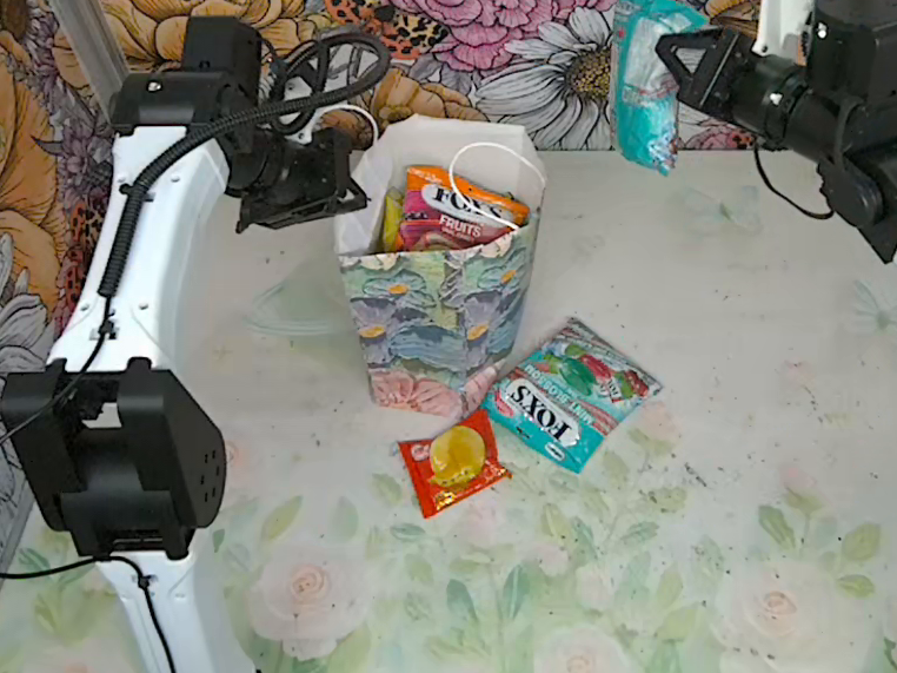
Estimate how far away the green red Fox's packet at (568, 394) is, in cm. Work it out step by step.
Physical size ~ 14.9 cm
Edges: (521, 442), (616, 347)
Size in the image = sqrt((616 - 521)**2 + (442 - 347)**2) = 134 px
Focal length ~ 890 px
Depth = focal length * physical size / size in the image = 890 * 14.9 / 134 = 99.0 cm
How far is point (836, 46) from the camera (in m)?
0.575
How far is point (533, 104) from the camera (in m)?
1.211
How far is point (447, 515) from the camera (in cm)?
91.7
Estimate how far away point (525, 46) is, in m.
1.138
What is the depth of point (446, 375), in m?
0.943
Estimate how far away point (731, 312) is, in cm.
108.9
